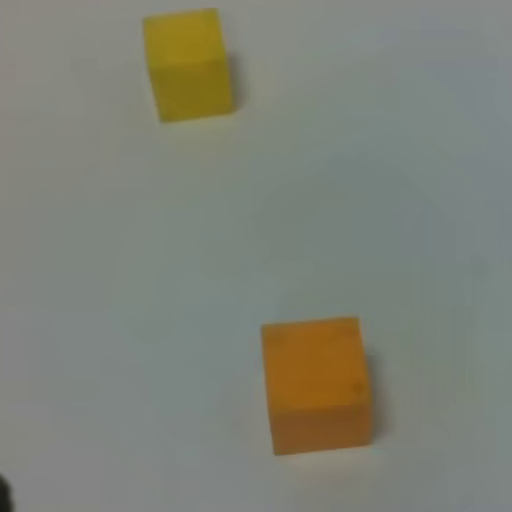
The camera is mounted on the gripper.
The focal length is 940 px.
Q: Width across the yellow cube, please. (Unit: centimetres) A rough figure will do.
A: Something like 4 cm.
